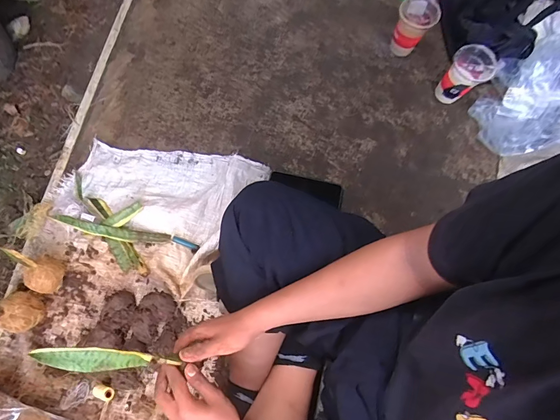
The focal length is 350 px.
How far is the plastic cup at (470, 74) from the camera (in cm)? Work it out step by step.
Opposite edges: (434, 93), (495, 55)
Physical size ≈ 17.2 cm
Size in the image = √((495 - 434)² + (93 - 55)²) = 72 px
Depth = focal length × physical size / size in the image = 350 × 17.2 / 72 = 83.6 cm
